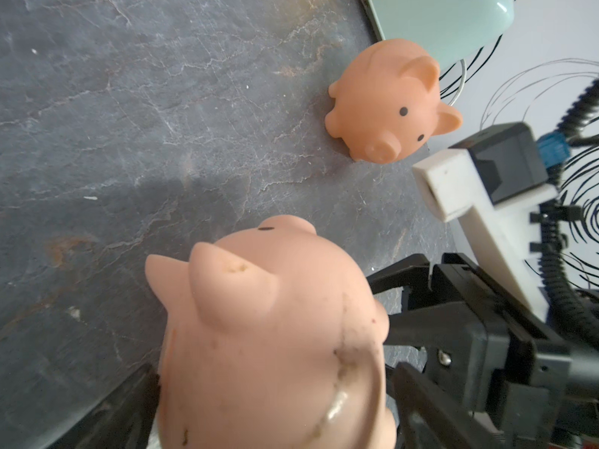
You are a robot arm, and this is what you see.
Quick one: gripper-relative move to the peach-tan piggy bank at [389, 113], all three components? right: 10.5 centimeters, up: 6.9 centimeters, forward: 18.9 centimeters
